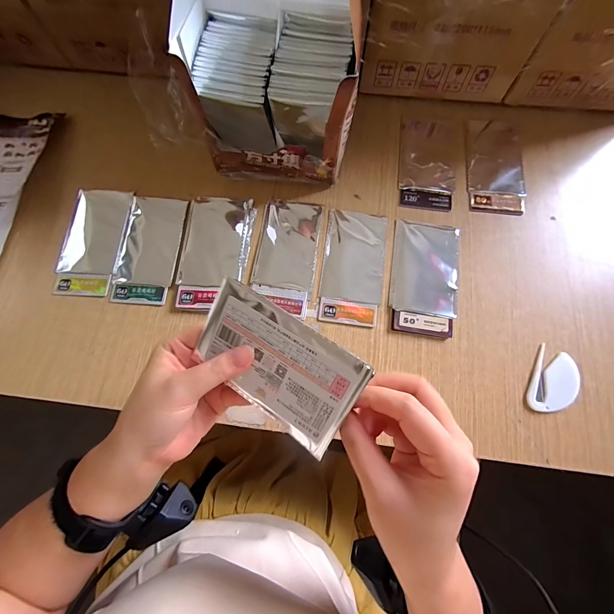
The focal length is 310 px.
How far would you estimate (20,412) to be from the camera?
138.4cm

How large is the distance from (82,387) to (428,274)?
1.363 ft

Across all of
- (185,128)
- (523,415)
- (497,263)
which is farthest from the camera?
(185,128)

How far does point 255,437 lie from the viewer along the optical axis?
0.516 meters

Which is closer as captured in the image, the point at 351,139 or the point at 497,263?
the point at 497,263

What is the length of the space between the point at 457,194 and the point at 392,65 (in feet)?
0.619

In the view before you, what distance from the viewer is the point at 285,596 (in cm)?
25.0

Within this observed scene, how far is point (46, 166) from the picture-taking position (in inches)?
16.02

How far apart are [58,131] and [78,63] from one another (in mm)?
113

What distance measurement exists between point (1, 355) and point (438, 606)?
18.80 inches

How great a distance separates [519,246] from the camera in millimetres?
379

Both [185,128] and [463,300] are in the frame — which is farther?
[185,128]

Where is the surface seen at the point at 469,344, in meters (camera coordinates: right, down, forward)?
(0.182, 0.042, 0.345)

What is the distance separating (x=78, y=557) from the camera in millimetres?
251

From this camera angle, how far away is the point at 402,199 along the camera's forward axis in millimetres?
396

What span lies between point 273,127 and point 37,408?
70.58 inches

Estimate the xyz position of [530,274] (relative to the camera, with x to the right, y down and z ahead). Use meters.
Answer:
(0.267, -0.038, 0.367)

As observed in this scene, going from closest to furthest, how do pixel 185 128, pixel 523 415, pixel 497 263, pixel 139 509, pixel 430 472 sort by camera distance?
pixel 430 472 → pixel 139 509 → pixel 523 415 → pixel 497 263 → pixel 185 128

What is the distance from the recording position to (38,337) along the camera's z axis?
357 millimetres

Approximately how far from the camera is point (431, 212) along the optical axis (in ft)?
1.286

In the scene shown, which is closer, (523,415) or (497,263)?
(523,415)

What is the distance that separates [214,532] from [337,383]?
0.298 metres

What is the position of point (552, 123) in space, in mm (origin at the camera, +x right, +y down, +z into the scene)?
(346, -258, 432)
